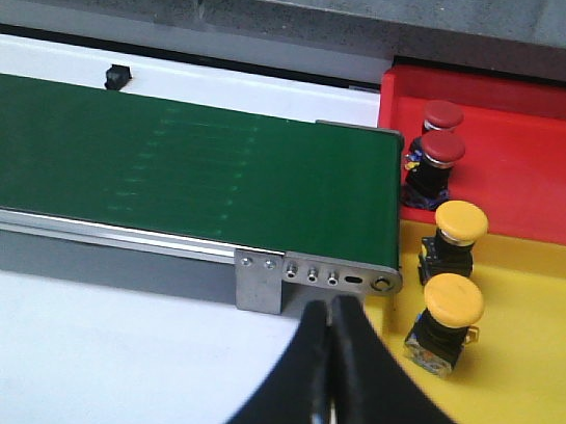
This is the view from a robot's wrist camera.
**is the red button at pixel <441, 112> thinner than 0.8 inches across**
No.

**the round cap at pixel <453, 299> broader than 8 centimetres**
No.

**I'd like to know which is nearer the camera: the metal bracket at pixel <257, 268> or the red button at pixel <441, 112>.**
The metal bracket is closer to the camera.

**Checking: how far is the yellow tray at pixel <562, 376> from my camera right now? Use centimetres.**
Estimated at 36.9 centimetres.

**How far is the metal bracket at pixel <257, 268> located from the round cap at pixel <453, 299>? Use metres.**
About 0.131 metres.

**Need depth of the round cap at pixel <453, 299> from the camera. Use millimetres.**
Around 321 millimetres.

